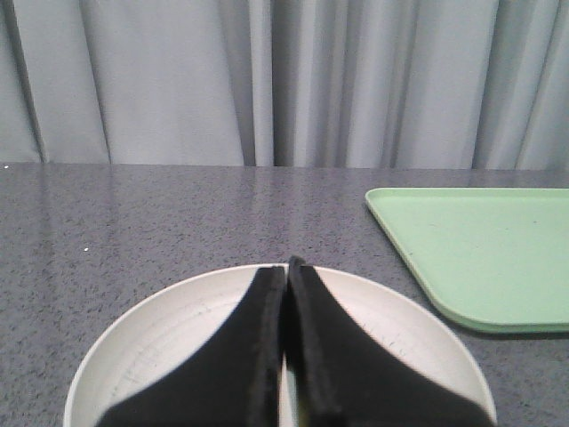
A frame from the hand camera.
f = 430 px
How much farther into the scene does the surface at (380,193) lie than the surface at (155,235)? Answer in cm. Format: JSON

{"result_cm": 10.3}

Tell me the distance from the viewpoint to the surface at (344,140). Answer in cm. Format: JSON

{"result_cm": 67.4}

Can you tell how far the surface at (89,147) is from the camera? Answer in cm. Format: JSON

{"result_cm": 62.9}

